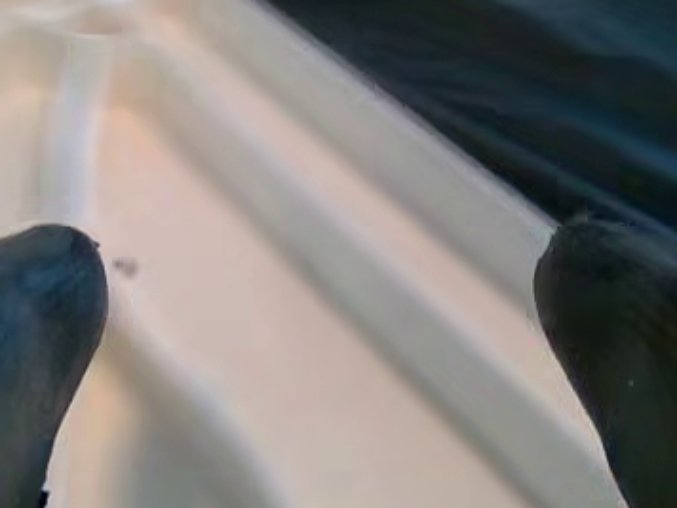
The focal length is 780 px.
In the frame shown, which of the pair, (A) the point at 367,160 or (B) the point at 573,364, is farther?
(A) the point at 367,160

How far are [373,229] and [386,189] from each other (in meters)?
0.02

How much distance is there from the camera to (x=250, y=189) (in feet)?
0.97

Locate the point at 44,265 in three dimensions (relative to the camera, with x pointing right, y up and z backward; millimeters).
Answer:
(-33, -1, -85)

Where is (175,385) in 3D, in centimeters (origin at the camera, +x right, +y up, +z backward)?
(-4.9, -3.9, -23.5)

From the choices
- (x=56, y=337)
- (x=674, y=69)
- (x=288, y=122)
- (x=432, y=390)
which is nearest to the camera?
(x=56, y=337)

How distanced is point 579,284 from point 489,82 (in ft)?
0.99

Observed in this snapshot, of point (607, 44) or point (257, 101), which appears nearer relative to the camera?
point (257, 101)

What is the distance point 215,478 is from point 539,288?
138 mm

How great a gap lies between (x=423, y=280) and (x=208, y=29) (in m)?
0.16

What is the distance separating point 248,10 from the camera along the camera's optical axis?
342 millimetres

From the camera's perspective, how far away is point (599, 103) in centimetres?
37.8

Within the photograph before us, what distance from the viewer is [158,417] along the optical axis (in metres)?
0.23

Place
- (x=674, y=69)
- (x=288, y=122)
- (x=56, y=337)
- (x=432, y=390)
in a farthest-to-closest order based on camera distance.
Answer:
(x=674, y=69) > (x=288, y=122) > (x=432, y=390) > (x=56, y=337)

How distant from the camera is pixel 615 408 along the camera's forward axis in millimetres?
89

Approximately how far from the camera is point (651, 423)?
0.08m

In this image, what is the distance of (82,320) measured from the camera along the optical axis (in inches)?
3.64

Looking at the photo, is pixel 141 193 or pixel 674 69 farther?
pixel 674 69

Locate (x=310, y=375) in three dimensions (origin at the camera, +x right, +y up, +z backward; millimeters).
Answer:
(-9, -37, -246)

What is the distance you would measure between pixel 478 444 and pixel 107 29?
24.3 cm

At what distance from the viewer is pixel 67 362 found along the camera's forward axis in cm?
8.9

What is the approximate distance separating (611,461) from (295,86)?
0.26 m

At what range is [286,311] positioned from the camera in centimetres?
26.2
